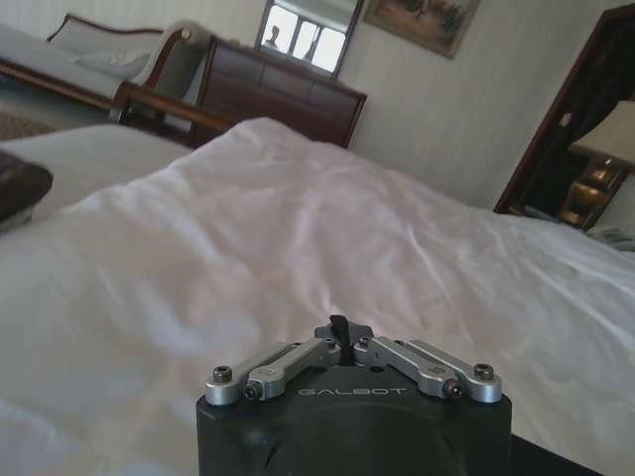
> Which is at less depth: the surface at 427,45 or the surface at 162,317? Answer in JSON.
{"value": "surface at 162,317"}
> Which is closer to where the photo was taken from, the surface at 174,123 or the surface at 97,318? Answer in JSON.
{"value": "surface at 97,318"}
> Which is the more distant of the surface at 567,119 and the surface at 147,179? Answer in JSON.
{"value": "surface at 567,119"}
> What's the distance from my viewpoint to the surface at 435,118 in meters? Answer in JSON.
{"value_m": 3.28}
> What's the as-the-crow-flies distance from the surface at 147,179 to the surface at 162,317 in meters? Answer in JSON.
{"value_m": 0.30}
